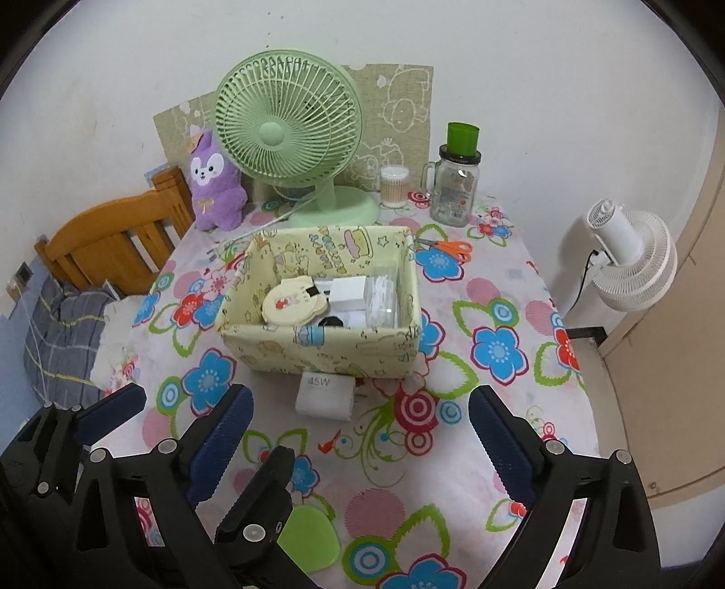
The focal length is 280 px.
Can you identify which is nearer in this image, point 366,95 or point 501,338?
point 501,338

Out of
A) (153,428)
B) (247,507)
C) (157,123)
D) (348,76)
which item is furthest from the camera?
(157,123)

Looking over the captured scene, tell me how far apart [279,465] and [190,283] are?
443 mm

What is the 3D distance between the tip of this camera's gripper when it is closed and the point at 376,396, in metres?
0.18

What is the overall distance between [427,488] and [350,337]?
0.554 ft

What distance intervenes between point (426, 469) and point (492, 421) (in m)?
0.19

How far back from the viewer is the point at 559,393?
27.0 centimetres

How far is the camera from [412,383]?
0.30 m

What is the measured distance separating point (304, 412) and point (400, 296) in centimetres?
16.0

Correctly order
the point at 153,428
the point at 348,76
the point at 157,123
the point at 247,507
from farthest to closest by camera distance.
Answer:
the point at 157,123 → the point at 153,428 → the point at 348,76 → the point at 247,507

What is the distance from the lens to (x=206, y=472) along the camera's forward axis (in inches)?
2.57

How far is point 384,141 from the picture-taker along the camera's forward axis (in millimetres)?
483

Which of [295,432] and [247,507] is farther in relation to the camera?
[295,432]

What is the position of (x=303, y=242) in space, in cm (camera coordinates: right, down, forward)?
(-7.2, -8.6, 33.9)

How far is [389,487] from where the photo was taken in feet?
0.76

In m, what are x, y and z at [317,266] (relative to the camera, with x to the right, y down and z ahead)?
(-0.057, -0.058, 0.366)

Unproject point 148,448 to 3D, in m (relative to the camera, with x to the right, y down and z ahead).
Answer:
(-0.274, 0.179, 0.250)

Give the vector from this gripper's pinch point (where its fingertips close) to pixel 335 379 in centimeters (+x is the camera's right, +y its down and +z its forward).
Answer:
(-2.6, 3.5, 15.4)

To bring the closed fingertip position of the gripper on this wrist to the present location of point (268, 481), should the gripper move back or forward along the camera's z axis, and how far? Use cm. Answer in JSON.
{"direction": "back", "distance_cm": 4.6}

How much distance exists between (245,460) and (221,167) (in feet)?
1.62

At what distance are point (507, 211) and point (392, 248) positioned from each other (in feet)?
1.47

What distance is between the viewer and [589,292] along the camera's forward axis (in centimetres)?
83.8

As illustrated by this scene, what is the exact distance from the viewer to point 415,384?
11.82 inches

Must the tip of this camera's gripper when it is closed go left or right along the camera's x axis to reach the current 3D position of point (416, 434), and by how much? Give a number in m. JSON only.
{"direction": "right", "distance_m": 0.057}

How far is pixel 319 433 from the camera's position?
0.888 feet

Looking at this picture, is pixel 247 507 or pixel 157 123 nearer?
pixel 247 507

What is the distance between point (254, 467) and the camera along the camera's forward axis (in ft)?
0.81
